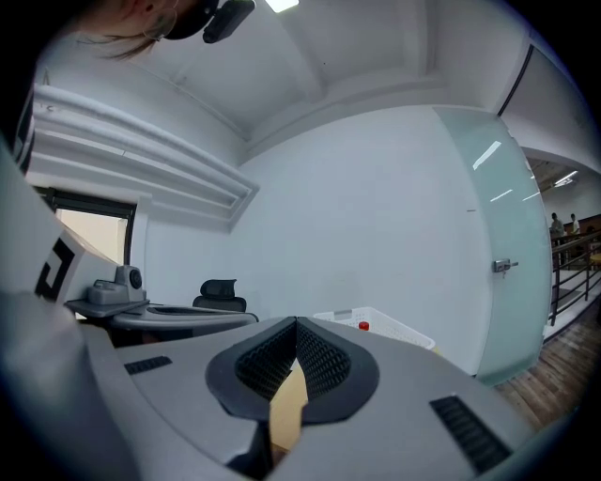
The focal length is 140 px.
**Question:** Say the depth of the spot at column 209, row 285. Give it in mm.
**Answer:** Approximately 1008 millimetres.

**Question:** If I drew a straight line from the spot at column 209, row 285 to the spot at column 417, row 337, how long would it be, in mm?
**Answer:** Approximately 1269 millimetres.

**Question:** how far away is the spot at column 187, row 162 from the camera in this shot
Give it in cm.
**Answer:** Approximately 89.9 centimetres.

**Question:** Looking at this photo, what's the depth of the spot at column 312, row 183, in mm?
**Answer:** Approximately 1157 millimetres.

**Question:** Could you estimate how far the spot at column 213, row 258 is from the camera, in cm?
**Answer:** Approximately 135.2 centimetres.

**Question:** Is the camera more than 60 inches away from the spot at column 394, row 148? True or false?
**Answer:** False.

